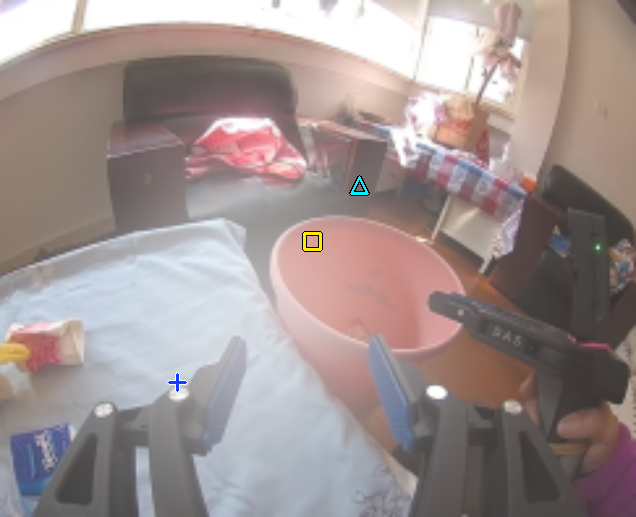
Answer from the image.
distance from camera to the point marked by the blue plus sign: 0.183 m
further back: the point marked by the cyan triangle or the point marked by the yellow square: the point marked by the cyan triangle
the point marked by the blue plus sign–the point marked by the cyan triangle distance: 0.896 m
